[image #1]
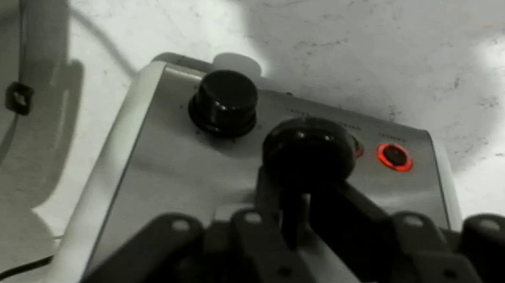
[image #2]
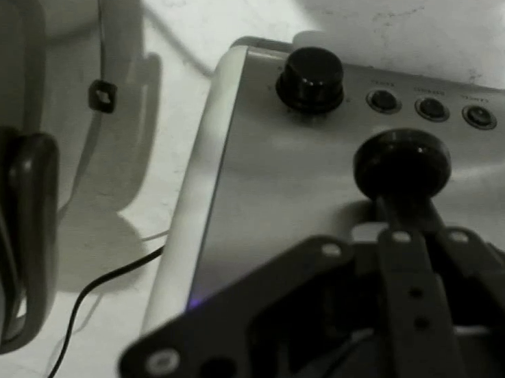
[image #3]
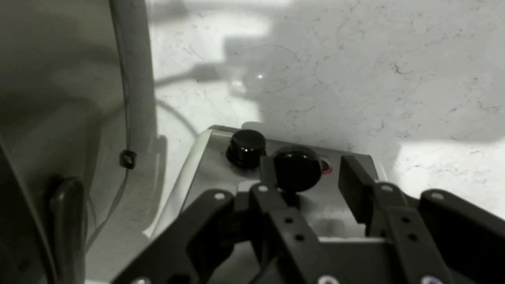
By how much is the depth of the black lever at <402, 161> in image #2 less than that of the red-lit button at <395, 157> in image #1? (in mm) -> 47 millimeters
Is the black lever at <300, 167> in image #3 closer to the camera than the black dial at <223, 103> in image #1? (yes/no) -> yes
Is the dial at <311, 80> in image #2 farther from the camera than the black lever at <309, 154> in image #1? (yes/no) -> yes
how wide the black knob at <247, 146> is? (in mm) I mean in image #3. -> 26 millimeters
